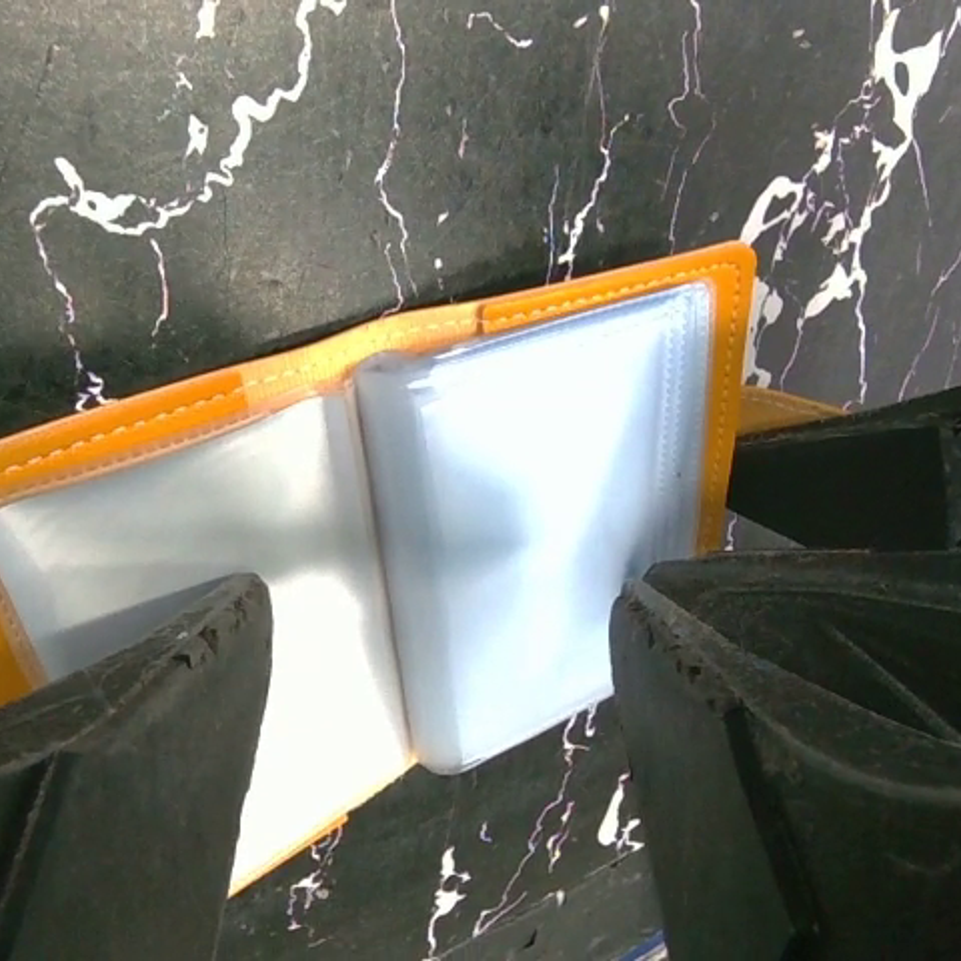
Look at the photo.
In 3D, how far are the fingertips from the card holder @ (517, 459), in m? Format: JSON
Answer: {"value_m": 0.028}
